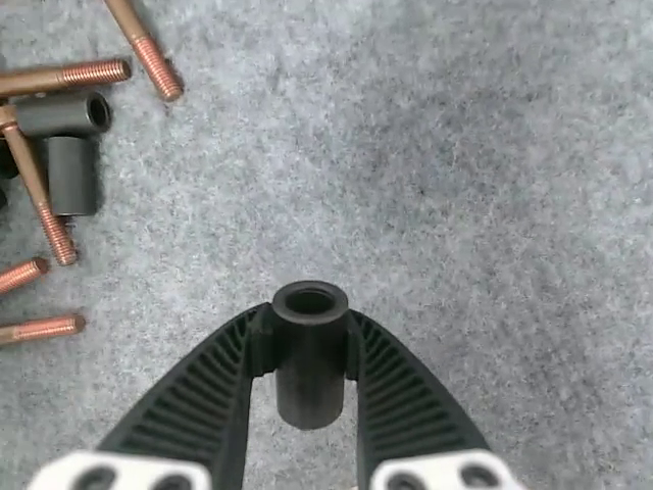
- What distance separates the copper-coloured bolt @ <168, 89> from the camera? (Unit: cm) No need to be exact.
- 20 cm
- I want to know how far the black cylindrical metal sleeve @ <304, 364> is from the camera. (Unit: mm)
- 118 mm
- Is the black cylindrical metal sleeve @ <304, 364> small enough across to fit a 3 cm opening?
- yes
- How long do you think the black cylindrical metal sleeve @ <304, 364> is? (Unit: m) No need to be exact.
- 0.04 m
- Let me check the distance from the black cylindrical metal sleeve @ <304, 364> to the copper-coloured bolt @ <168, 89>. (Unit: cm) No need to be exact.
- 14 cm
